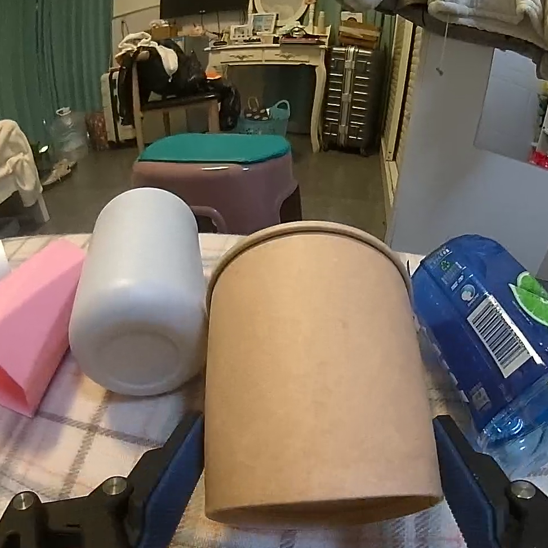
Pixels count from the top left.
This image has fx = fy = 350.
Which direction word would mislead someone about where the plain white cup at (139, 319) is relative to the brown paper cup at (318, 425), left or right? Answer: Right
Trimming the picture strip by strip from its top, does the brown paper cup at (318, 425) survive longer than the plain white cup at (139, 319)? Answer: Yes
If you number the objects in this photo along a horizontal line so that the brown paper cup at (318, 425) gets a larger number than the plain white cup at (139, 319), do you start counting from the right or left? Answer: Left
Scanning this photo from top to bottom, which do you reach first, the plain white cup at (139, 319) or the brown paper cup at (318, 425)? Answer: The plain white cup
